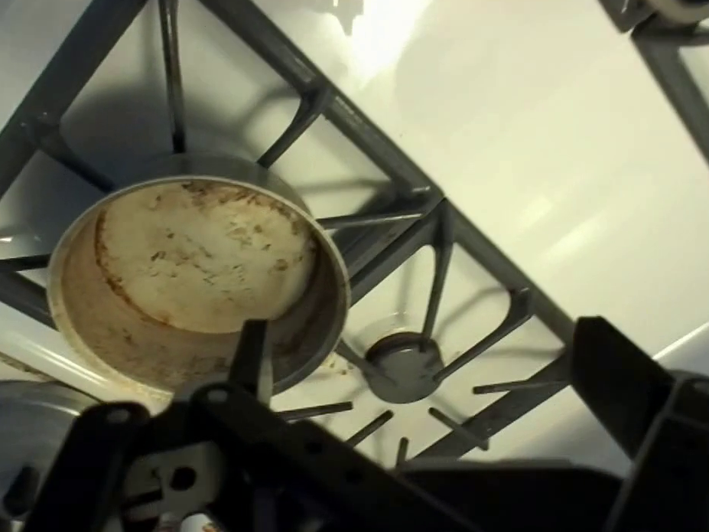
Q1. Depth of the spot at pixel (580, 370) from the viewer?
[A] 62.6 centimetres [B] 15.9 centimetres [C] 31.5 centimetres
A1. [B] 15.9 centimetres

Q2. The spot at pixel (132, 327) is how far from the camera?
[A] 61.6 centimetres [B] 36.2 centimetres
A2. [B] 36.2 centimetres

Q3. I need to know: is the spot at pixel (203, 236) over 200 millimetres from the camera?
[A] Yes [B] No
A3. [A] Yes

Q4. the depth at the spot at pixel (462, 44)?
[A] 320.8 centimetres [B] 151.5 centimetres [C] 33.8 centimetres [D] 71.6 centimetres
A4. [C] 33.8 centimetres

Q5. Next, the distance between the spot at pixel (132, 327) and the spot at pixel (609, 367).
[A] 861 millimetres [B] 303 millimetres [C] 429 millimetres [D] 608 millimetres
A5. [B] 303 millimetres

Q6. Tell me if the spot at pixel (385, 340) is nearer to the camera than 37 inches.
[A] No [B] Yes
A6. [B] Yes

